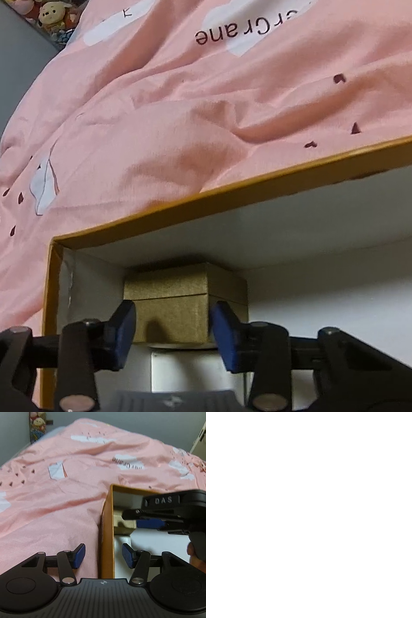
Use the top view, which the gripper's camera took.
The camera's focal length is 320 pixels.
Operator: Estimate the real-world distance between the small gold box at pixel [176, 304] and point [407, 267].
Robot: 0.139 metres
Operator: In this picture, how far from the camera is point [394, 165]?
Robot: 0.096 metres
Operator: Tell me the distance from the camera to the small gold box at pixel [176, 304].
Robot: 0.173 metres
